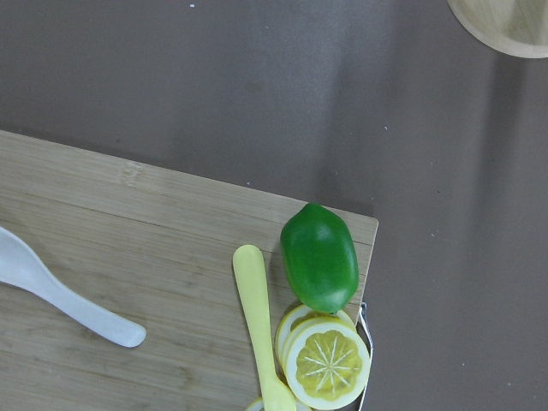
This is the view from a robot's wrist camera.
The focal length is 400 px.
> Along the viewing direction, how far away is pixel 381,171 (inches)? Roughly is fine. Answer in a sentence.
That's 12 inches.
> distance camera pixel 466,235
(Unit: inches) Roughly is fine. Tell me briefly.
Depth: 12 inches.
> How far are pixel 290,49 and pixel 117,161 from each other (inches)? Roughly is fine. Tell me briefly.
Close to 6 inches.
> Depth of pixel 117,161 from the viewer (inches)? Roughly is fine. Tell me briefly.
About 11 inches from the camera.
